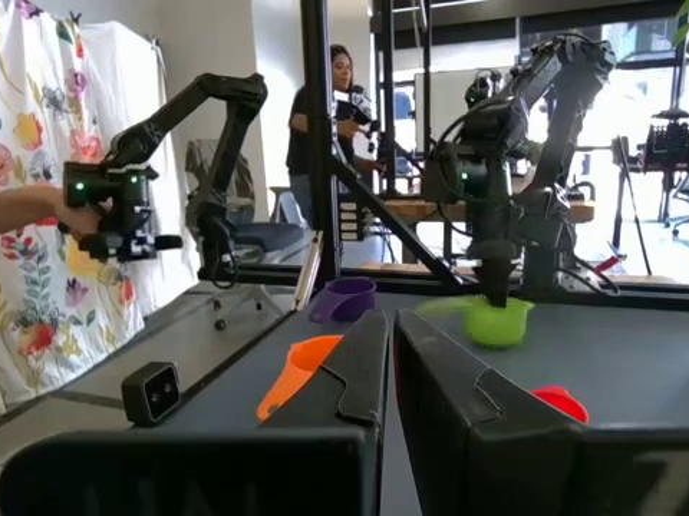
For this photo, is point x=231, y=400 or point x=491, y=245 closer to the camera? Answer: point x=231, y=400
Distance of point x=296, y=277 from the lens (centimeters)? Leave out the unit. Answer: 94.5
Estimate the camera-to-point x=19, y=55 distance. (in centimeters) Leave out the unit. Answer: 229.6
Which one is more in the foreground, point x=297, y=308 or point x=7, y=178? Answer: point x=297, y=308
